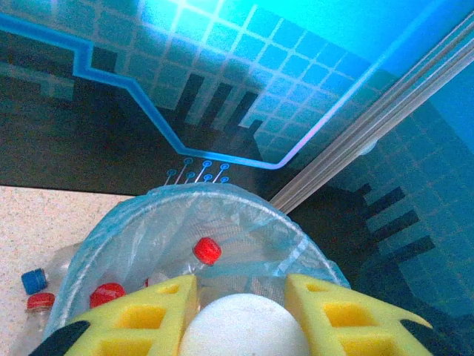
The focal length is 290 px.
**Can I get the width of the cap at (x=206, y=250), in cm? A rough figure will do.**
My estimate is 3 cm.

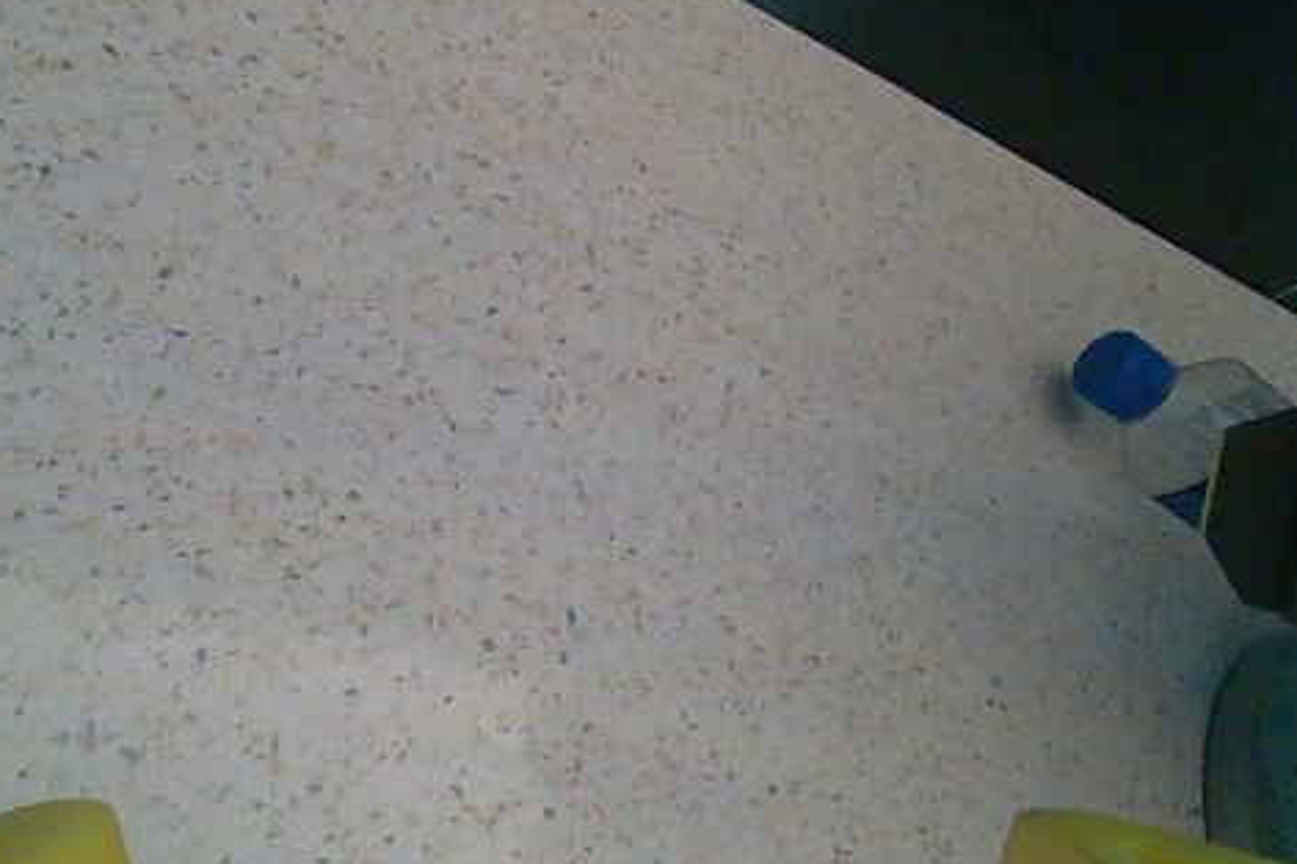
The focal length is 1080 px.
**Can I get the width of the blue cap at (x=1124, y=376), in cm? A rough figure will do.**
My estimate is 3 cm.

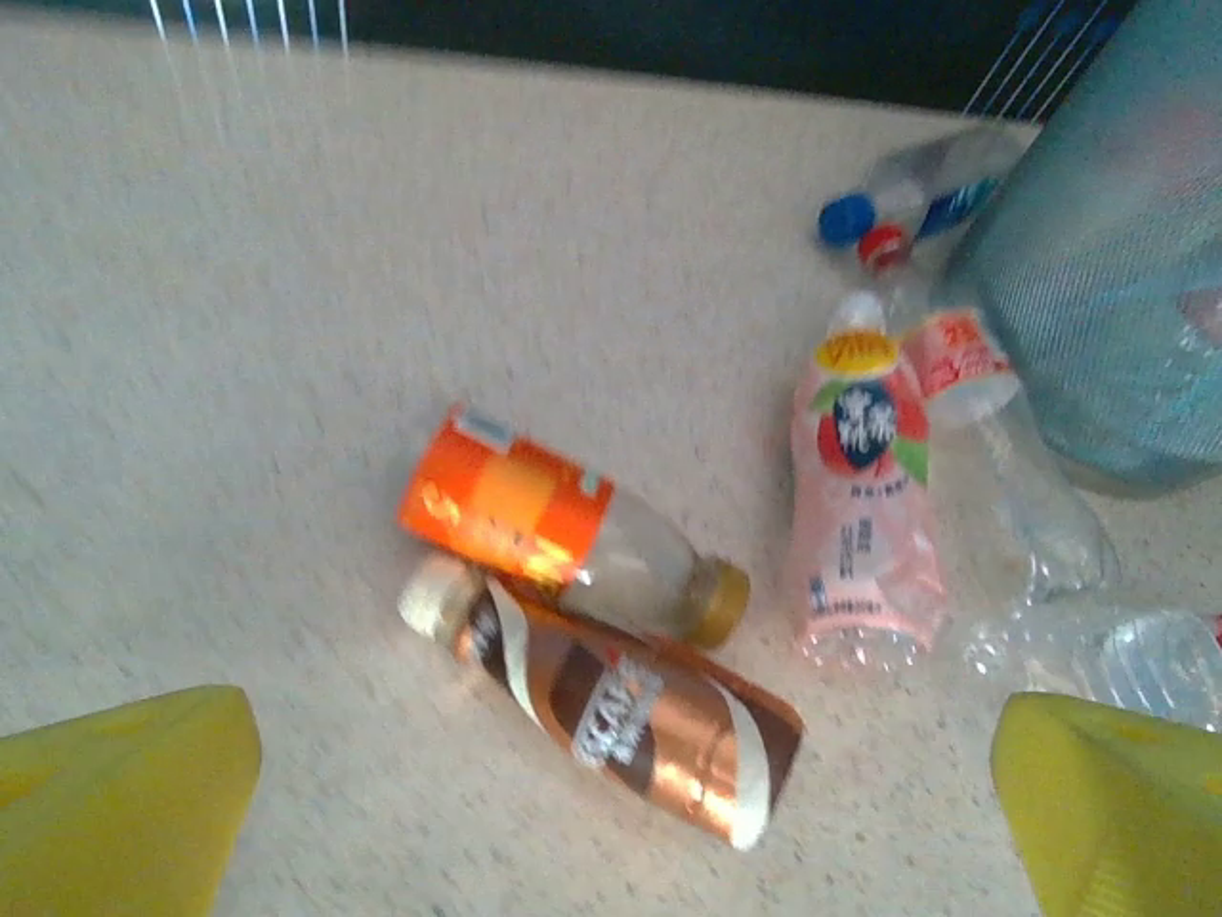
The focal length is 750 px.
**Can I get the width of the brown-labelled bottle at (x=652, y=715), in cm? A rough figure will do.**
My estimate is 5 cm.

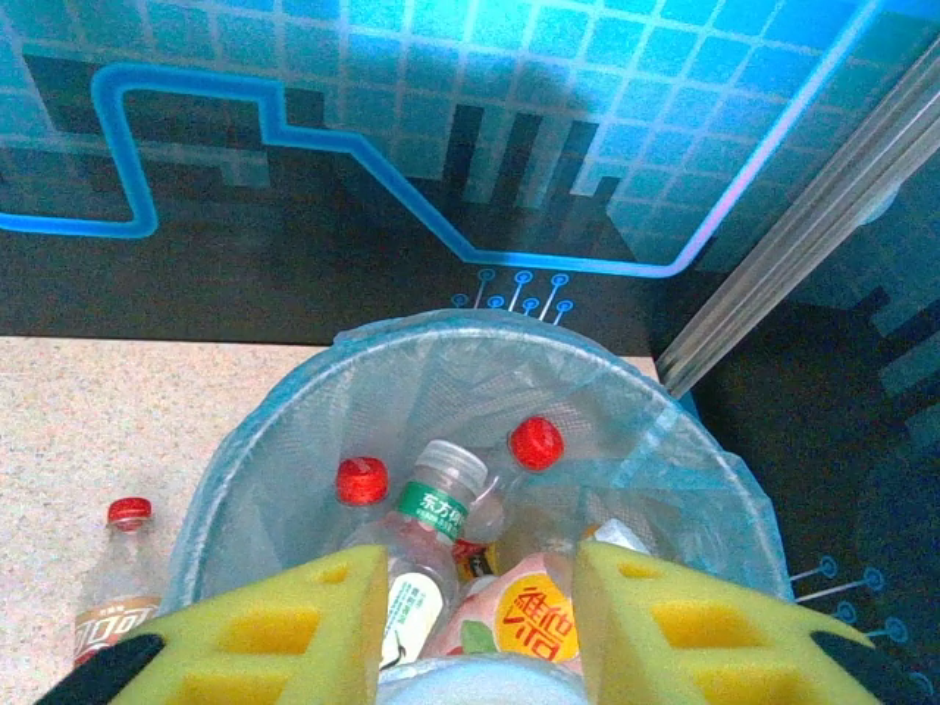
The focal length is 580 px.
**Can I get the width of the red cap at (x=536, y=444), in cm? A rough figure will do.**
My estimate is 3 cm.

